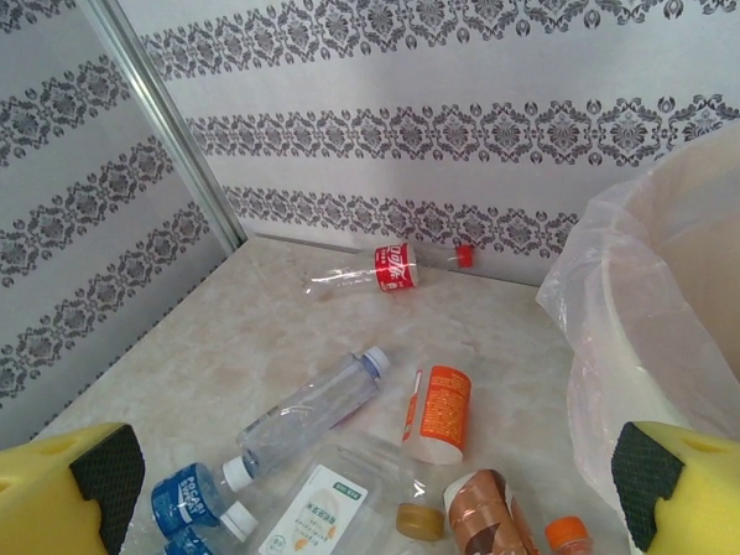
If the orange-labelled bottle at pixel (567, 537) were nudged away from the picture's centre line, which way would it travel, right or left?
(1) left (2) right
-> (2) right
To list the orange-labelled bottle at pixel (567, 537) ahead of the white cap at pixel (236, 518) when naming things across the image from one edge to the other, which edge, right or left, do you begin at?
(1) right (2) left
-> (1) right
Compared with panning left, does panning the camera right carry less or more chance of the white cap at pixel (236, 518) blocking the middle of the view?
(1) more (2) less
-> (2) less
